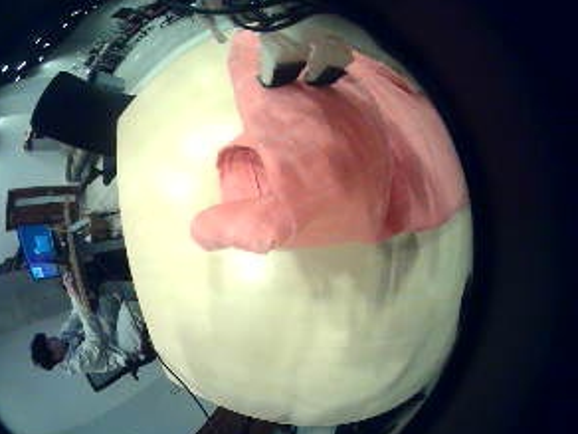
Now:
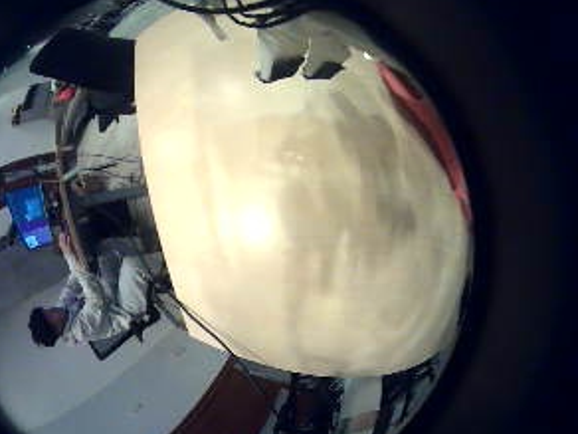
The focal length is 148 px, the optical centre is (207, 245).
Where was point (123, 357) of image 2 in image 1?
[118, 391]
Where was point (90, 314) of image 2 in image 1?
[88, 349]
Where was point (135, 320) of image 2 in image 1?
[131, 358]
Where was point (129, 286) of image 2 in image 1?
[126, 327]
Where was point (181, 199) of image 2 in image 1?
[149, 288]
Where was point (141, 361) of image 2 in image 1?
[136, 397]
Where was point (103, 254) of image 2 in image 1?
[104, 295]
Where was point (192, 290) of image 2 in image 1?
[163, 346]
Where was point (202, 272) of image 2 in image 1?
[167, 336]
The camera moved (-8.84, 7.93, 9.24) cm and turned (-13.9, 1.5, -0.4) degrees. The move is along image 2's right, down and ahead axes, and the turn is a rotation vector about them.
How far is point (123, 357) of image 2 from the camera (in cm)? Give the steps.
Same point in image 1: (118, 391)
Lens distortion: too large to triangulate
Estimated depth: about 131.4 cm
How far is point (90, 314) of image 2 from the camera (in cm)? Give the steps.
Same point in image 1: (88, 349)
Lens distortion: too large to triangulate
Estimated depth: about 70.6 cm
